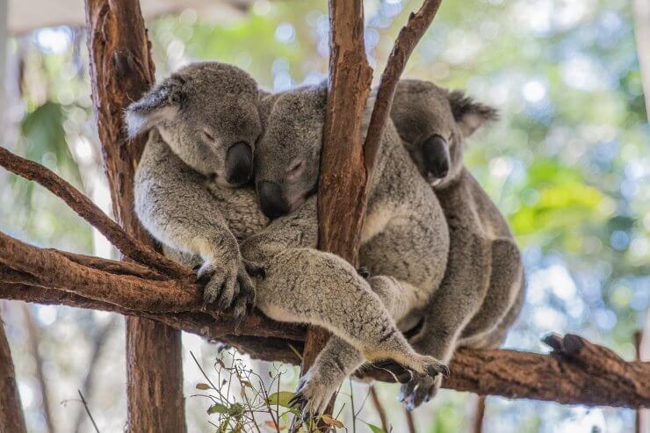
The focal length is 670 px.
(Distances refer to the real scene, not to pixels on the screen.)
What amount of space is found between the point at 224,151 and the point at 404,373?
1.22 meters

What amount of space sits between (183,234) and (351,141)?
2.65ft

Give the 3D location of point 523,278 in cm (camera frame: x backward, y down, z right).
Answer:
(-427, 40, 127)

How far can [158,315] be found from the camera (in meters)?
2.59

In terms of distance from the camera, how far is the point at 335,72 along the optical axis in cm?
295

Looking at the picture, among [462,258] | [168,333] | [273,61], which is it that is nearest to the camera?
[168,333]

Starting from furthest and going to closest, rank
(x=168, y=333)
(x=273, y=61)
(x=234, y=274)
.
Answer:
(x=273, y=61)
(x=168, y=333)
(x=234, y=274)

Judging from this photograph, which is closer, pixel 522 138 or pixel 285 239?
pixel 285 239

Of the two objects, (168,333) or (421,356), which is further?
(168,333)

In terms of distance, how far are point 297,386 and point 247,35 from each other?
9.52m

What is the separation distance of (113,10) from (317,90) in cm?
105

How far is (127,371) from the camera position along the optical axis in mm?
3039

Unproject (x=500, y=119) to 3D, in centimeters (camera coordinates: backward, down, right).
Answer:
(-450, -65, 118)

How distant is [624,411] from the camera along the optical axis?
7.30m

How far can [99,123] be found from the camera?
10.5ft

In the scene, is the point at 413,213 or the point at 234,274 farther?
the point at 413,213

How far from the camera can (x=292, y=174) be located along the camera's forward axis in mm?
2959

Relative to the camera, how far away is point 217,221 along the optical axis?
9.05ft

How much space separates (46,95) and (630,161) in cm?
694

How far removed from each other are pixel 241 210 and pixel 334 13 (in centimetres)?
96

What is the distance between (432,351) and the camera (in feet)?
10.9

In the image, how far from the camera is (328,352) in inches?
107

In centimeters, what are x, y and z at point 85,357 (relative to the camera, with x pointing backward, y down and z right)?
(-820, 173, -294)
